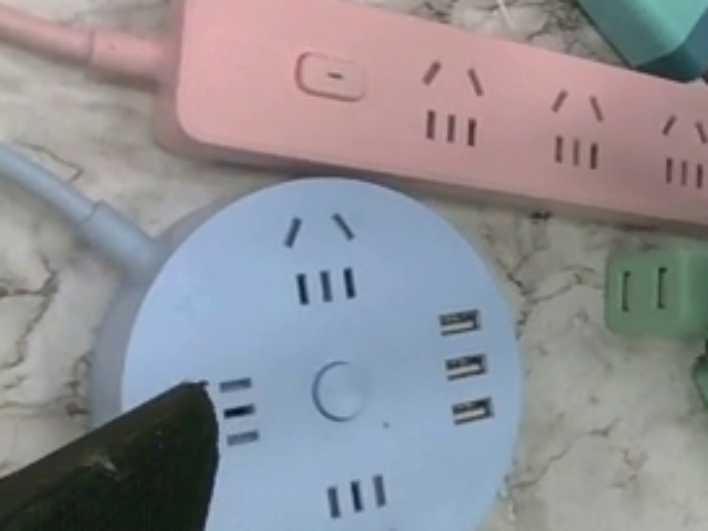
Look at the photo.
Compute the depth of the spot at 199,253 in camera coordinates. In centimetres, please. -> 27.5 centimetres
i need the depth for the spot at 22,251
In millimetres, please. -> 287 millimetres
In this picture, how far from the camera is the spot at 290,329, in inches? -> 11.1 inches
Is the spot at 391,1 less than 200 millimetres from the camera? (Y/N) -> N
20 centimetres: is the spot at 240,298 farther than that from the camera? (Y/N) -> Y
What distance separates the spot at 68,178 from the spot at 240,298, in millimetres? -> 53 millimetres
